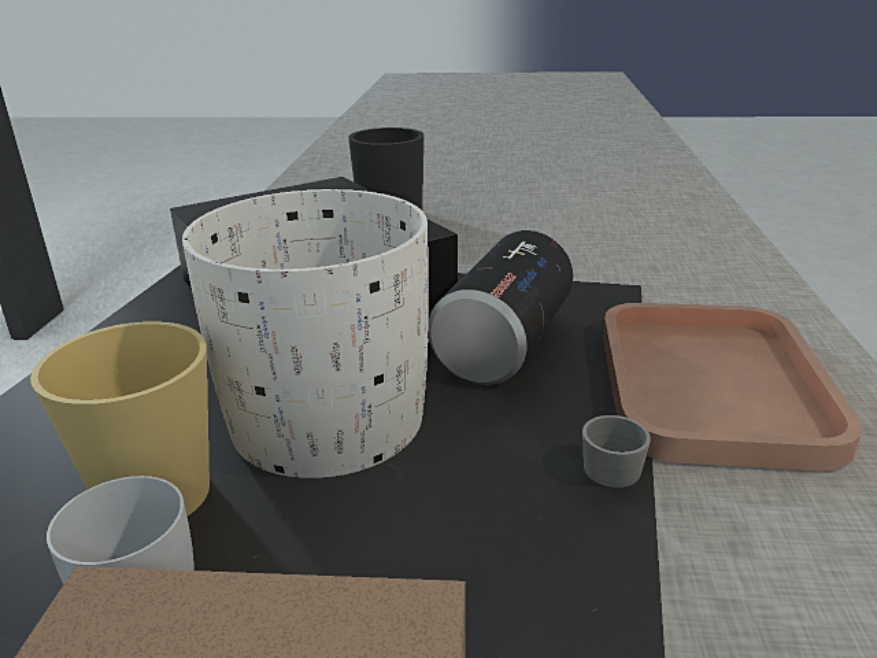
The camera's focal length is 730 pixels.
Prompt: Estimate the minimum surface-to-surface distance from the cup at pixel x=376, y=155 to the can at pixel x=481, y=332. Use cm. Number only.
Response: 20.1

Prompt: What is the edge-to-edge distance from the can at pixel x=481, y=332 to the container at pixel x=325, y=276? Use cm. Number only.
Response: 1.5

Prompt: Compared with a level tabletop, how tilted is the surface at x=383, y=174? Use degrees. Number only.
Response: 87

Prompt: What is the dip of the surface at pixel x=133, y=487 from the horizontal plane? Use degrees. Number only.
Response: 90

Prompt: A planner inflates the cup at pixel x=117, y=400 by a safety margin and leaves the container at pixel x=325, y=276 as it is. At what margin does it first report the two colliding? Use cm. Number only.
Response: 0.5

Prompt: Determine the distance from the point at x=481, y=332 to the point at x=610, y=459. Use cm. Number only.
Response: 11.8

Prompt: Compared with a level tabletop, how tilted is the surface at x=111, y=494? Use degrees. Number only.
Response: 90

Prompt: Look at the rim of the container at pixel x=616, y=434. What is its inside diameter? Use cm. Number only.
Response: 3.1

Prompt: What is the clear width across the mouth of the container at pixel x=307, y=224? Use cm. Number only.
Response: 12.1

